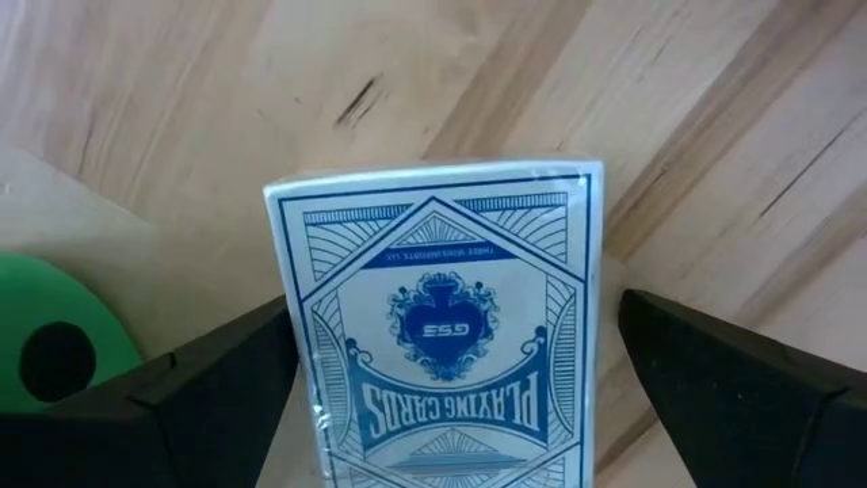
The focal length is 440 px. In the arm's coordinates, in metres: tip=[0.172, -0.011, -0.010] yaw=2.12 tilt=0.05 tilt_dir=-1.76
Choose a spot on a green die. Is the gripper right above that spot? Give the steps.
Green die: at (54, 339)
Where the gripper would land: (474, 317)
Gap right in the image: about -0.091 m
Gap up in the image: about 0.002 m
Image right, in the arm's axes = (cos(yaw), sin(yaw)) = (cos(2.12), sin(2.12)) = (-0.522, 0.853)
Image up, in the arm's axes = (-sin(yaw), cos(yaw)) = (-0.853, -0.522)
Move = gap right * image right + gap up * image up = -0.091 * (-0.522, 0.853) + 0.002 * (-0.853, -0.522) = (0.046, -0.079) m
New position = tip + move = (0.172, -0.011) + (0.046, -0.079) = (0.218, -0.090) m
Distance to move = sqrt(0.046^2 + (-0.079)^2) = 0.091 m
Lined up (within 0.02 m)? 0.091 >= 0.02, so no
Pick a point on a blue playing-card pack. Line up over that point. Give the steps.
Blue playing-card pack: at (440, 326)
Where the gripper would land: (474, 317)
Gap right in the image: about -0.008 m
Gap up in the image: about 0.006 m, ignoring height (the point only appears below the landing spot because of the viewpoint)
Image right, in the arm's axes = (cos(yaw), sin(yaw)) = (cos(2.12), sin(2.12)) = (-0.522, 0.853)
Image up, in the arm's axes = (-sin(yaw), cos(yaw)) = (-0.853, -0.522)
Move = gap right * image right + gap up * image up = -0.008 * (-0.522, 0.853) + 0.006 * (-0.853, -0.522) = (-0.001, -0.010) m
New position = tip + move = (0.172, -0.011) + (-0.001, -0.010) = (0.171, -0.021) m
Distance to move = sqrt((-0.001)^2 + (-0.010)^2) = 0.010 m
Lined up before moving (within 0.02 m)? 0.010 < 0.02, so yes
